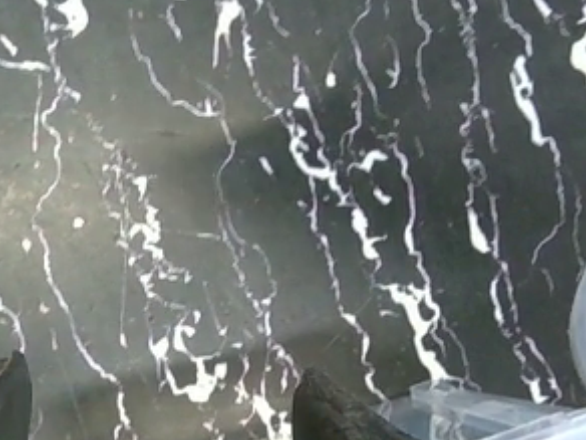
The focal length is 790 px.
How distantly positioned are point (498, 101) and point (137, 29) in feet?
0.70

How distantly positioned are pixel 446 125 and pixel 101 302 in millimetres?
218

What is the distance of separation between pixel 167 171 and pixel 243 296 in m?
0.07

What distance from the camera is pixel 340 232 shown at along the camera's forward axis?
430 millimetres

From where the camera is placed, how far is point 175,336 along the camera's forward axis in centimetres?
38.7

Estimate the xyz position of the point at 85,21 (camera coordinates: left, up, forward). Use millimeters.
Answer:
(100, 96, 377)

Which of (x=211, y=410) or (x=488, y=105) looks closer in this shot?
(x=211, y=410)

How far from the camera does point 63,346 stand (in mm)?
363

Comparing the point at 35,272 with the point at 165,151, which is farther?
the point at 165,151

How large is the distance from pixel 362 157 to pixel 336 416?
0.33 metres

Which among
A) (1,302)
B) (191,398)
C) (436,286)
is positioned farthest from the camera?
(436,286)

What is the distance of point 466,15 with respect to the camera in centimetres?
47.1

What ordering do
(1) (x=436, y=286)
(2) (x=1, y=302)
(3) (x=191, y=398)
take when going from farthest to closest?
1. (1) (x=436, y=286)
2. (3) (x=191, y=398)
3. (2) (x=1, y=302)

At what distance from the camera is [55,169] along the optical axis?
0.37 m

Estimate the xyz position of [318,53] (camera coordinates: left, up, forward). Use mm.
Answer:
(-12, 87, 430)

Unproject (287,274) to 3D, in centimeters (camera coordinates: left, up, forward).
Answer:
(0.3, -2.9, 41.6)

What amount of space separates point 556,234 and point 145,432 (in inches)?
10.61

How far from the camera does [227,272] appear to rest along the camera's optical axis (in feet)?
1.32

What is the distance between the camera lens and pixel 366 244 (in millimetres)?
437

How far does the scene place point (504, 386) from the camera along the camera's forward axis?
47.0 cm

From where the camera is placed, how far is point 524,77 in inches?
19.14

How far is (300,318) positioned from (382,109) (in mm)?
122

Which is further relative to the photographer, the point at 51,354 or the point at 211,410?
the point at 211,410
